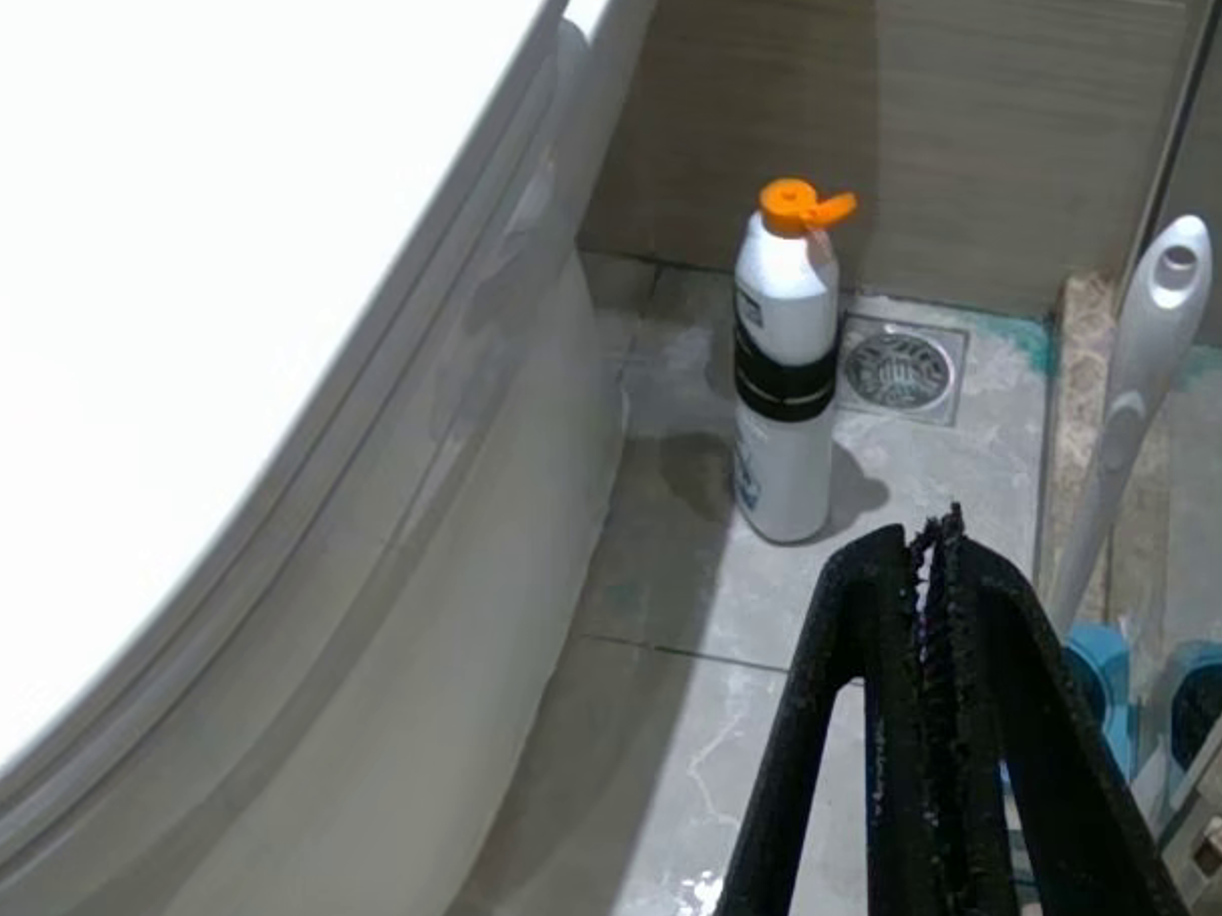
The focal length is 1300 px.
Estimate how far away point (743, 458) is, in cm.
86.1
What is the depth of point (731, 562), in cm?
91.1
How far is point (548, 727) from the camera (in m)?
0.838
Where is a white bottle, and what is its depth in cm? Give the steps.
Location: (788, 264)
Opposite edges: (736, 356), (836, 365)
Apparent size = sqrt((836 - 736)**2 + (365 - 356)**2) = 100 px
Real size ~ 6.1 cm
Distance from the camera = focal length * real size / apparent size = 1300 * 6.1 / 100 = 79.3 cm
